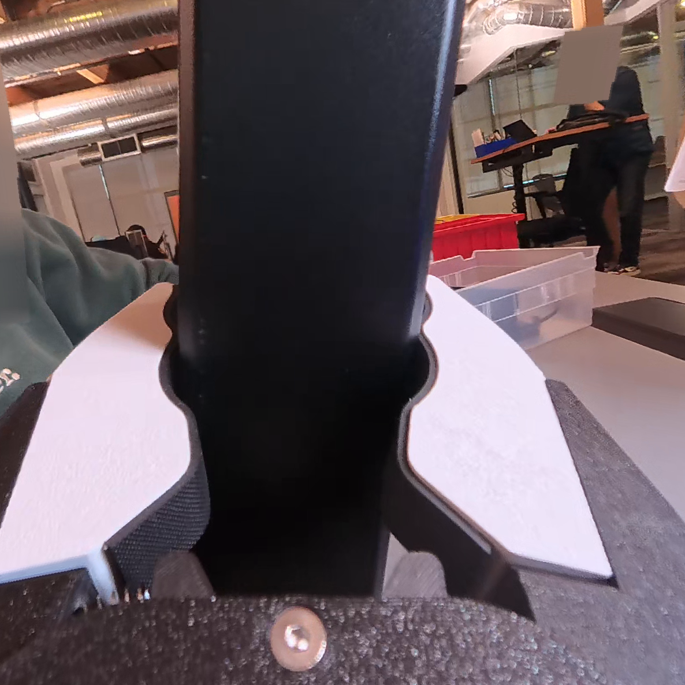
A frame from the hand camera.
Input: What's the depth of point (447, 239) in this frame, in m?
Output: about 1.04 m
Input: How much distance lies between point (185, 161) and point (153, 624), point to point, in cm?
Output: about 7 cm
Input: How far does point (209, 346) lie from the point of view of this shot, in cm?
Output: about 9 cm
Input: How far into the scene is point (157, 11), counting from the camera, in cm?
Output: about 316 cm
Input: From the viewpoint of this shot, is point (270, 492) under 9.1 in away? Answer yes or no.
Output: yes
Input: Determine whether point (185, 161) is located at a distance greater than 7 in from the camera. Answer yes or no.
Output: no
